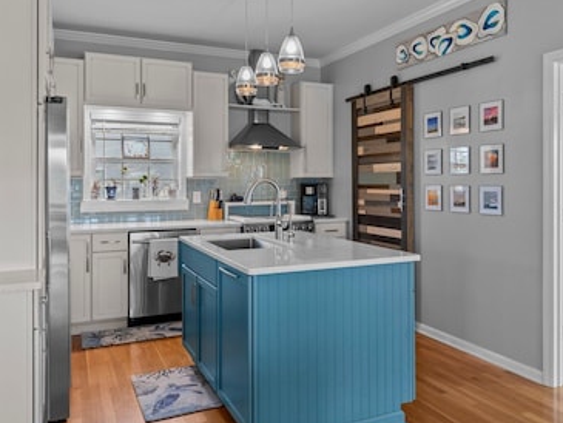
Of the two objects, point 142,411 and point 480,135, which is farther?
point 480,135

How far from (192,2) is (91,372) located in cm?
288

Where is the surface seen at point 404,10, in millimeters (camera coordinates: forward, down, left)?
(4122, -1712, -1050)

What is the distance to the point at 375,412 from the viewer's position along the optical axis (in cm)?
270

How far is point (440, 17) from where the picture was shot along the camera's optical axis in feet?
13.0

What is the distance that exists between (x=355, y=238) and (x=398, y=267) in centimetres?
270

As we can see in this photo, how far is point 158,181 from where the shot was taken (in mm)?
5234

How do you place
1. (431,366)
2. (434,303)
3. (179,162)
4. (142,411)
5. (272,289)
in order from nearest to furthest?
(272,289)
(142,411)
(431,366)
(434,303)
(179,162)

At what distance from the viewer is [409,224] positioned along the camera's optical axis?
4.47m

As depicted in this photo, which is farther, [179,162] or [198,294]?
[179,162]

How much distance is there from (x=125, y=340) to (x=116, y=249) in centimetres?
78

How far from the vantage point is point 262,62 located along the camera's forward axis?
302 centimetres

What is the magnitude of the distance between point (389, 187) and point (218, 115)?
1900 mm

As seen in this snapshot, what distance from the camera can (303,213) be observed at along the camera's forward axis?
592 centimetres

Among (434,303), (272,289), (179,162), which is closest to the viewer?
(272,289)

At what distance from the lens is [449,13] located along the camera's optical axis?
388cm

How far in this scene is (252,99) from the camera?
5465 mm

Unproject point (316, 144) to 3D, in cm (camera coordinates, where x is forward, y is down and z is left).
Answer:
(561, -76, -40)

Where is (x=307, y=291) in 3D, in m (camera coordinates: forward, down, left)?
(2.48, 0.38, -0.13)

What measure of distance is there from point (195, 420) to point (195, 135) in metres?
2.96

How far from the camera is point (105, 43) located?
4.90 metres

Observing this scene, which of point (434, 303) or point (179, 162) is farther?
point (179, 162)

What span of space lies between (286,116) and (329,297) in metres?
3.62
